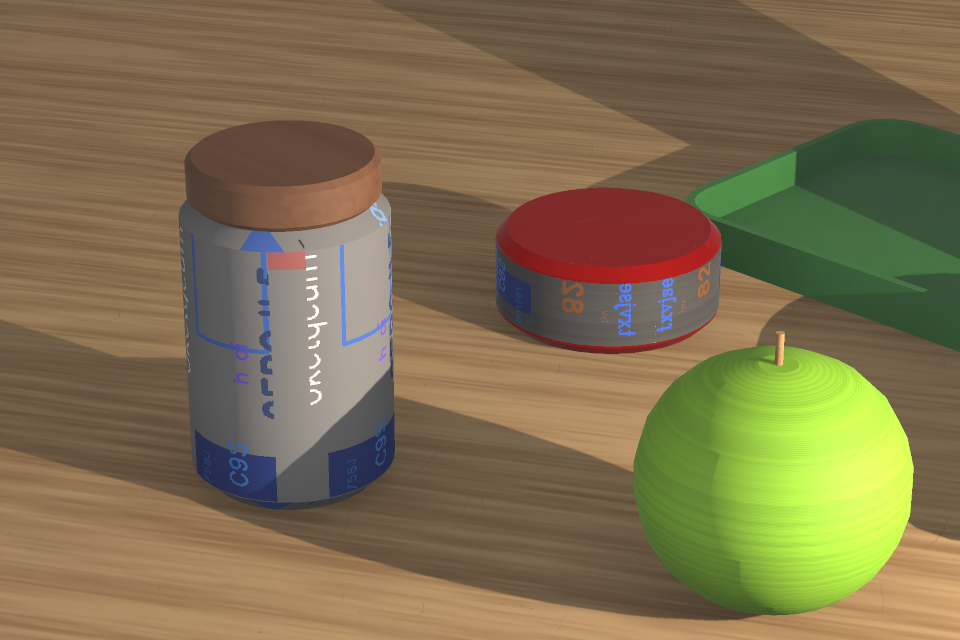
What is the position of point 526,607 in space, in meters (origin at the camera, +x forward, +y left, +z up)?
(0.769, -0.014, -0.088)

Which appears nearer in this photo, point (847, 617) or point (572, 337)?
point (847, 617)

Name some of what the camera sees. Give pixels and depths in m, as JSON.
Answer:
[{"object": "can", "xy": [608, 270], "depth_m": 0.915}]

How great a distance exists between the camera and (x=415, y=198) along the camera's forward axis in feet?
3.502

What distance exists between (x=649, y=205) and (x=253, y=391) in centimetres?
22.7

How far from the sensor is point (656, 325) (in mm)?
924

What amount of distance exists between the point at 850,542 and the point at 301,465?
185 millimetres

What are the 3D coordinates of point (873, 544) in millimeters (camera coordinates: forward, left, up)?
(734, -114, -65)

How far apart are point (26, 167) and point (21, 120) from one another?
2.35 inches

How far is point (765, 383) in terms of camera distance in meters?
0.736

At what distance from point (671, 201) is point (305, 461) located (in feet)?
0.743

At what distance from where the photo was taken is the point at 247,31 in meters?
1.269

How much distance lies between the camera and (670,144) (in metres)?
1.125

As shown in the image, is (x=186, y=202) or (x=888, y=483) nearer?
(x=888, y=483)

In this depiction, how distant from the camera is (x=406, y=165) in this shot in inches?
43.39

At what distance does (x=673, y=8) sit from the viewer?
130.2 cm

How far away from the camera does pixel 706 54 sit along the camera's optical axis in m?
1.236
